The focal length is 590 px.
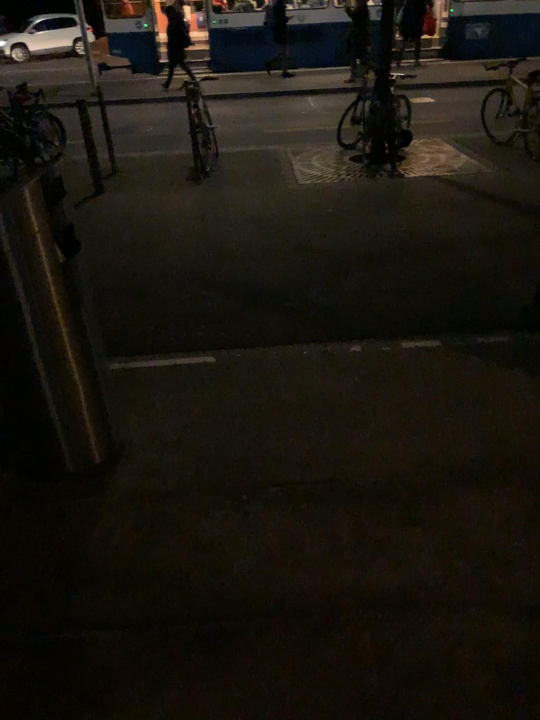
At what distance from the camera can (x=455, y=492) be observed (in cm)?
195

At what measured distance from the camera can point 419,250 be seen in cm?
439

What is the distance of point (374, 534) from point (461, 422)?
26.7 inches

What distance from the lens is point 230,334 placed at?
132 inches

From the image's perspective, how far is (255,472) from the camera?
6.86ft

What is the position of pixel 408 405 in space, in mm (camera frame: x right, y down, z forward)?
(560, 213, 2395)

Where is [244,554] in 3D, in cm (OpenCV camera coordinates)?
(-7, 61, 178)

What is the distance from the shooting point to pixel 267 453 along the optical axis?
7.16 feet

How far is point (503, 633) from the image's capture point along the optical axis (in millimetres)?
1520

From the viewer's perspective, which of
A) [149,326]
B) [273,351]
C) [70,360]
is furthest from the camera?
[149,326]

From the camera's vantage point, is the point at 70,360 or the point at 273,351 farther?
the point at 273,351

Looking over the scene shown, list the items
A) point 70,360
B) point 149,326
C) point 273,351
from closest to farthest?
point 70,360 → point 273,351 → point 149,326

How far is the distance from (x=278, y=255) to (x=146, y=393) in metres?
2.11

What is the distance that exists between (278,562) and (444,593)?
0.47 metres

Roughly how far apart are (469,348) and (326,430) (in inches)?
36.2

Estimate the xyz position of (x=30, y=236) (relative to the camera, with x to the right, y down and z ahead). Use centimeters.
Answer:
(-69, -33, 172)

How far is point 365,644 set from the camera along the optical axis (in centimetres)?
152

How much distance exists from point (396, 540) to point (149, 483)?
860 mm

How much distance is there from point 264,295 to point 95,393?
1923 mm

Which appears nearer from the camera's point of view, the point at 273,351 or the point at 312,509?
the point at 312,509

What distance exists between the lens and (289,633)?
1.55 metres

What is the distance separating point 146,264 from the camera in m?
4.39
